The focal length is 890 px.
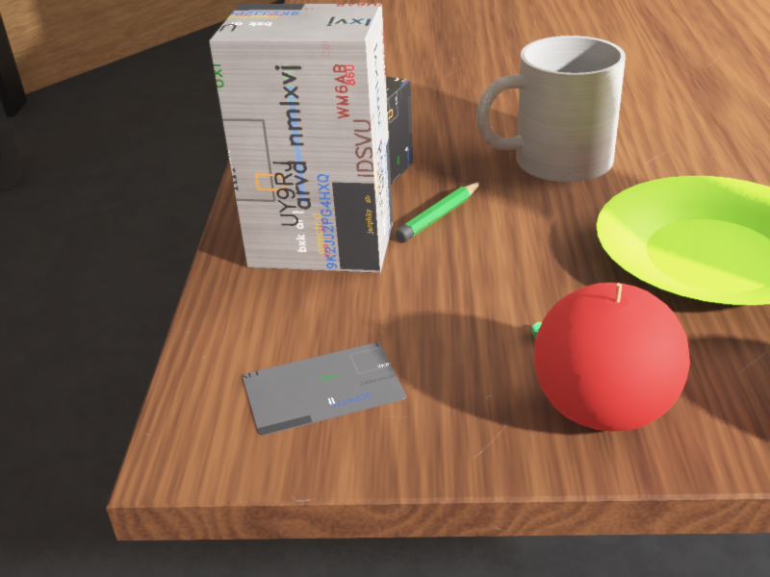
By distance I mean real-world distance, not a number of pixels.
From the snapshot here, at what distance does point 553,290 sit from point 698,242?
0.376ft

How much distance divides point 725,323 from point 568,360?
15.8 centimetres

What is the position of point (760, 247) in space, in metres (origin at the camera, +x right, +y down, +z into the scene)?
(0.256, -0.028, 0.608)

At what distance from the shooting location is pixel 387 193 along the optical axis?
629 mm

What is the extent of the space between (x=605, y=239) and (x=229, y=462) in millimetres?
289

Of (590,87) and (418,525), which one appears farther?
(590,87)

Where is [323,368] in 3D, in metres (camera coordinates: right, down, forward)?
(-0.037, 0.048, 0.533)

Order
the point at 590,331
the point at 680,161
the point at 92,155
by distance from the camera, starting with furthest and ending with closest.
1. the point at 92,155
2. the point at 680,161
3. the point at 590,331

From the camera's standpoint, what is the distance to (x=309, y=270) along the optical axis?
61.9 centimetres

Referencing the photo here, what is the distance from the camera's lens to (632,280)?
59.2 centimetres

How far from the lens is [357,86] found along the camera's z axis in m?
0.533

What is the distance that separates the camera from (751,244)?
0.611 metres

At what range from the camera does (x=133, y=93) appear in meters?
2.726

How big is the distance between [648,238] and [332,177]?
22.6 cm

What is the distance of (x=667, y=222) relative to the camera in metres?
0.638

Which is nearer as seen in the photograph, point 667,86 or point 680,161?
point 680,161

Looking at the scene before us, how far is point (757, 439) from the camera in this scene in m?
0.471
